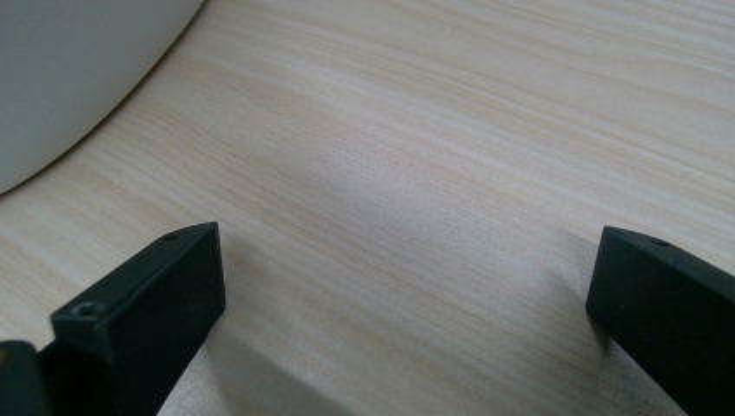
Has pixel x=331, y=357 got more than 20 cm of space between it and the camera? Yes or no?
No.

Which lies at a shorter distance from the camera: pixel x=720, y=262 or pixel x=170, y=35?
Looks like pixel x=720, y=262.

Is pixel x=437, y=357 or pixel x=690, y=28 the nearer one?
It looks like pixel x=437, y=357 is nearer.

Quick one: depth of pixel x=141, y=245?
Its depth is about 10.8 cm.

